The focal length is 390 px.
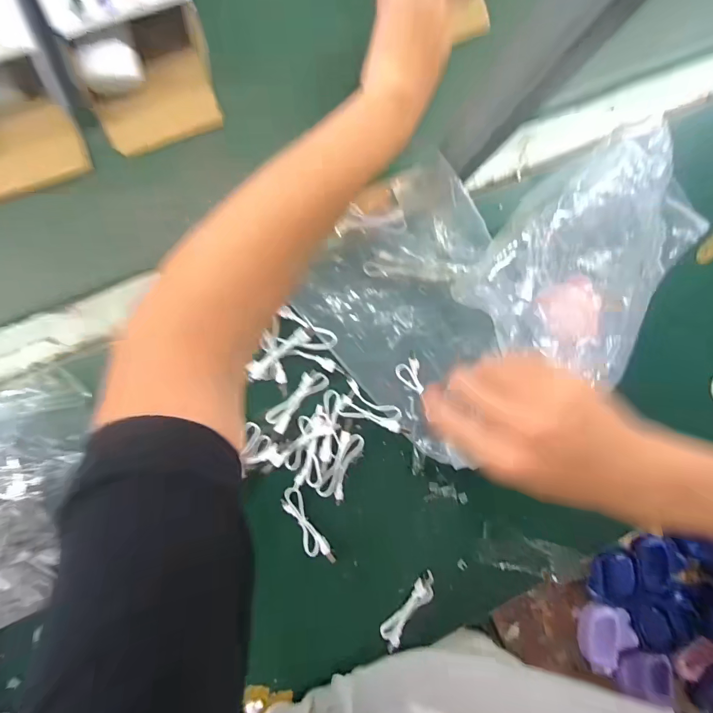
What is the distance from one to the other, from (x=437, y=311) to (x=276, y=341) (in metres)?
0.158

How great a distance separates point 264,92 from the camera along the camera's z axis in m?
0.396

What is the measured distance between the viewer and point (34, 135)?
1.124ft

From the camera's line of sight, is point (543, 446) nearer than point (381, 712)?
Yes

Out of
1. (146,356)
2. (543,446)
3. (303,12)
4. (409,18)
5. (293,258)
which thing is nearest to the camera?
(146,356)

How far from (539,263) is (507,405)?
0.218m

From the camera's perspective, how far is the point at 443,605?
390 millimetres

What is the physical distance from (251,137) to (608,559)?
0.588m

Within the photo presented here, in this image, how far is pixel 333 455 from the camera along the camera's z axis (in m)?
0.364

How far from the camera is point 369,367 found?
37.1 cm

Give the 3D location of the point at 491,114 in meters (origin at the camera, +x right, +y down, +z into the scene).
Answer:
(0.085, -0.153, 0.245)

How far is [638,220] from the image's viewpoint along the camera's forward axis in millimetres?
379

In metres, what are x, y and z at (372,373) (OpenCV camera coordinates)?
(0.015, 0.016, 0.371)

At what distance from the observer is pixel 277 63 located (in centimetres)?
39.2

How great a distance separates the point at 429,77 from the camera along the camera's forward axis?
309 millimetres

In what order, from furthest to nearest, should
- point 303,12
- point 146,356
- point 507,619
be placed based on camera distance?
point 507,619
point 303,12
point 146,356

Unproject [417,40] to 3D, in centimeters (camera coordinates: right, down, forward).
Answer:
(4.5, -23.7, 29.1)

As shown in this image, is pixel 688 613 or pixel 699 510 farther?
pixel 688 613

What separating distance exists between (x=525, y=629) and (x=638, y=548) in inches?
5.90

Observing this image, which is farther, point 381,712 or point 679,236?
point 679,236

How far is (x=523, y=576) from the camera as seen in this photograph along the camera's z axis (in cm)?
40.6

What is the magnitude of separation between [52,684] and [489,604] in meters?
0.378

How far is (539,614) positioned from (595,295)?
34.4 cm
